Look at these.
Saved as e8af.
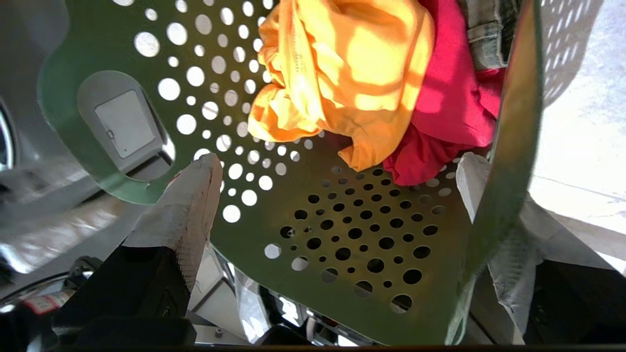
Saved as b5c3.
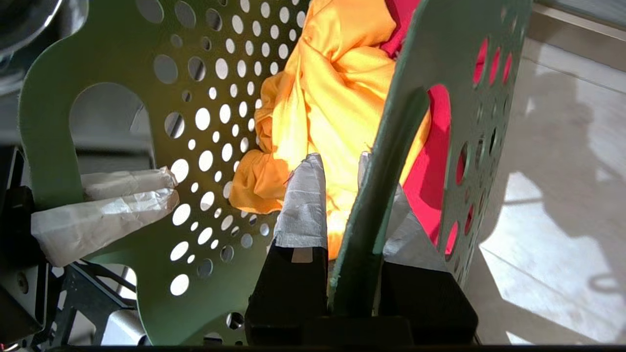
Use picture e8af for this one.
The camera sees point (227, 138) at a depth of 0.355 meters.
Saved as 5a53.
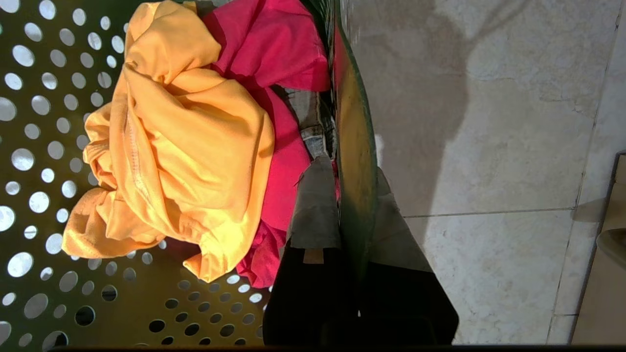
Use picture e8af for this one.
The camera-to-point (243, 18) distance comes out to 0.335 meters.
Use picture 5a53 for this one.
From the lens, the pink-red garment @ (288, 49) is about 0.320 meters away.
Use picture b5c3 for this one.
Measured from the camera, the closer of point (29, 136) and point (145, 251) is point (29, 136).
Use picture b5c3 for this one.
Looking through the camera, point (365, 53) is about 0.250 meters away.
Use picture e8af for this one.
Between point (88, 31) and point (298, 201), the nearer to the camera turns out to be point (88, 31).
